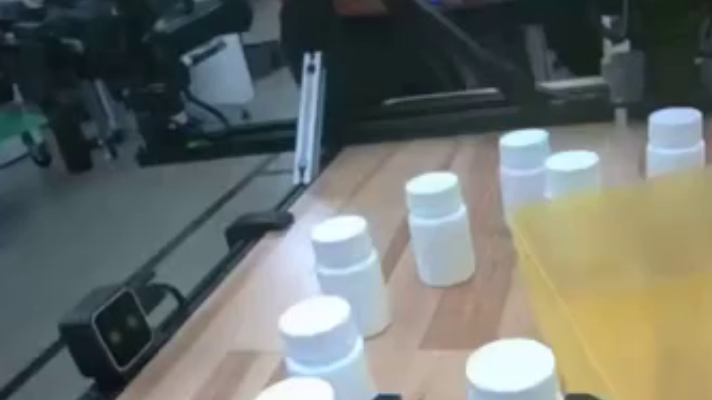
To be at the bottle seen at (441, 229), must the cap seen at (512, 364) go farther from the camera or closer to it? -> Farther
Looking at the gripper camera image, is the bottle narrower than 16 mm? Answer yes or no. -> No
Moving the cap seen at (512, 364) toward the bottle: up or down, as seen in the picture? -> Up
